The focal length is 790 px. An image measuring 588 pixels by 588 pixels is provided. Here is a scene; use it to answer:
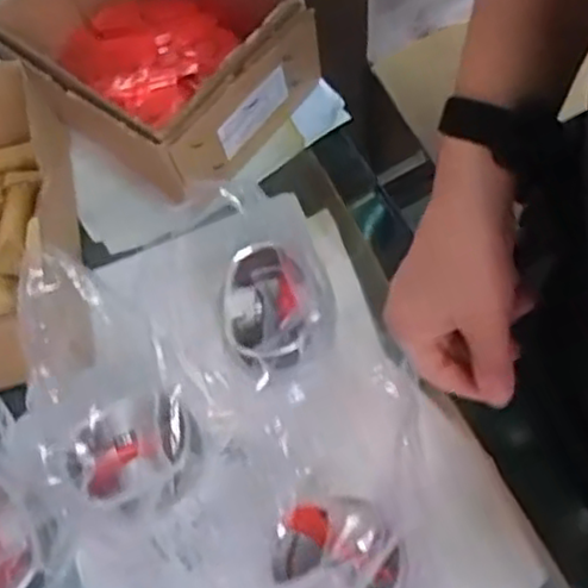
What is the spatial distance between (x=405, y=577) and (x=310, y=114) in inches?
13.30

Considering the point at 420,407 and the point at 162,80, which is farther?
the point at 162,80

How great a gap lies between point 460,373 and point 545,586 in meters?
0.127

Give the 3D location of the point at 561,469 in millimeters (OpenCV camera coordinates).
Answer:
(159, 103, 473)

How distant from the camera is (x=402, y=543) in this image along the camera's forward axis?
47.1cm

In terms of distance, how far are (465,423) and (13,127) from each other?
38.6 cm

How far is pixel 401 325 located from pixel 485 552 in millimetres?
144

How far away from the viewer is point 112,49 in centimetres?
60.6

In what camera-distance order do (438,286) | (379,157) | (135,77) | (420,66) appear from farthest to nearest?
(379,157) > (420,66) > (135,77) > (438,286)

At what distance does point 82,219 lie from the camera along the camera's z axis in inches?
23.53

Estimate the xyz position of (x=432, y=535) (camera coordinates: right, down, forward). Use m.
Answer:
(0.081, 0.138, 0.472)

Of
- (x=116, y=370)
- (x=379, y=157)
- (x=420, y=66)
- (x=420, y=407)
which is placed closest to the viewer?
(x=420, y=407)

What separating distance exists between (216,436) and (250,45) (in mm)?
256

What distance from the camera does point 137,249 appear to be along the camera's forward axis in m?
0.577

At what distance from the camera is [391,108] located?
2.722 feet

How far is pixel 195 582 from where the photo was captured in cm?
48.9

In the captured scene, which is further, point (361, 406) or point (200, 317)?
point (200, 317)

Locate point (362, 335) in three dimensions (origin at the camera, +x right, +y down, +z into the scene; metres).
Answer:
(0.045, 0.026, 0.522)

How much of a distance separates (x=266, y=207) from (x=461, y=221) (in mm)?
199

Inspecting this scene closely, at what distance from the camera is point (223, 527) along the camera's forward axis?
1.648ft

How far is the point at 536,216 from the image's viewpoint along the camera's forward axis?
0.428 metres

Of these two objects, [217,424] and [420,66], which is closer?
[217,424]

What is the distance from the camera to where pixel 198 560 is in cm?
49.4
